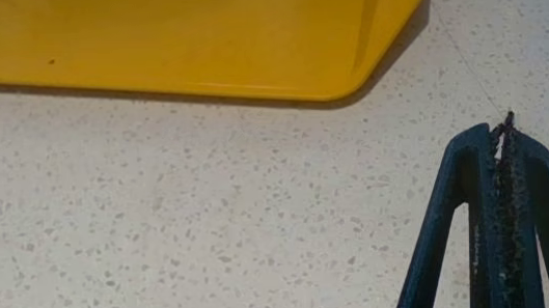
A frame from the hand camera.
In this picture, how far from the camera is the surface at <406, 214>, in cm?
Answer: 34.6 cm
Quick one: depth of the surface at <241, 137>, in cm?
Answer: 39.1 cm
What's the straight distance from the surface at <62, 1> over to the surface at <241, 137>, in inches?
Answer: 6.5 in
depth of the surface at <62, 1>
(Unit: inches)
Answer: 18.6 in
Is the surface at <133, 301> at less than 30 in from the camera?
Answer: yes
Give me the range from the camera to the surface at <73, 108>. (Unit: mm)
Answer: 423 mm
